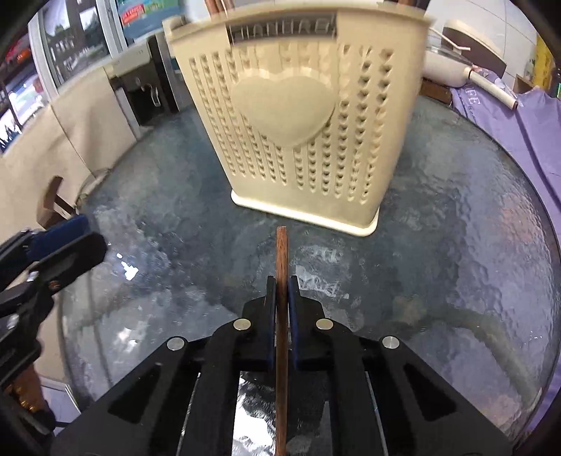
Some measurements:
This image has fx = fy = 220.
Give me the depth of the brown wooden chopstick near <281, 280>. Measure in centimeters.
roughly 12.0 cm

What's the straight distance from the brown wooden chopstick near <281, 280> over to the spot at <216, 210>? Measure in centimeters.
roughly 10.8 cm

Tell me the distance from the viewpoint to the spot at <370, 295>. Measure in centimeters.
roughly 13.3 cm

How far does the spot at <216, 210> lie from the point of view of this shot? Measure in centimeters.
roughly 19.7 cm

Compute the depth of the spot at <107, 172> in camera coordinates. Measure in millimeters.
roughly 296 mm

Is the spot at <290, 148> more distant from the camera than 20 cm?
nope

